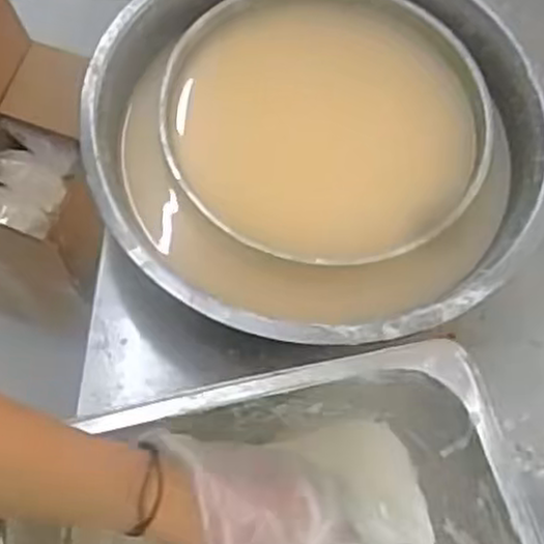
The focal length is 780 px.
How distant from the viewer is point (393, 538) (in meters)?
0.64

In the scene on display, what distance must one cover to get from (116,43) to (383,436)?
1.280 feet

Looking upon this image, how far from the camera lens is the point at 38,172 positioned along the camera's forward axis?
1.32m

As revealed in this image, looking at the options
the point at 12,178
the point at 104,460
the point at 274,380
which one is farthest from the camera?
the point at 12,178

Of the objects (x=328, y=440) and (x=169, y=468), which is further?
(x=328, y=440)

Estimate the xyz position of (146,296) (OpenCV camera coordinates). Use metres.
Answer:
(-0.117, 0.023, 0.715)

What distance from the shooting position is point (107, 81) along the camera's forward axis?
63.2 cm

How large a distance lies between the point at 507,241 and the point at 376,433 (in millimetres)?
179

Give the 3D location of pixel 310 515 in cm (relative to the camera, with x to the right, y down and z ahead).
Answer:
(2.1, 14.5, 48.6)

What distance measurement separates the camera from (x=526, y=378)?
69.8 centimetres

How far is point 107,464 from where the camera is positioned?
43.4 centimetres

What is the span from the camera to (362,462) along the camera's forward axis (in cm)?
64.0

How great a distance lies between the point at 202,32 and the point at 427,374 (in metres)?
0.38

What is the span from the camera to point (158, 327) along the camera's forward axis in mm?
722

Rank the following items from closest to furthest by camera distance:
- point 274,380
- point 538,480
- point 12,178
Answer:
1. point 274,380
2. point 538,480
3. point 12,178

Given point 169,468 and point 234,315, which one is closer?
point 169,468

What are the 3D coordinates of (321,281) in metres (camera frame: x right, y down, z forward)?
(0.042, 0.007, 0.701)

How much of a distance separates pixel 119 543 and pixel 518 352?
0.37m

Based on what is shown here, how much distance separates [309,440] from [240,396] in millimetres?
135

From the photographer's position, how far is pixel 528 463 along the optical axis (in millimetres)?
665

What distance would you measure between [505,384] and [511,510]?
0.655ft

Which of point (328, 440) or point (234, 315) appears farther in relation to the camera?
point (328, 440)

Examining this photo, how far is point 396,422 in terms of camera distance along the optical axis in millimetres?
629
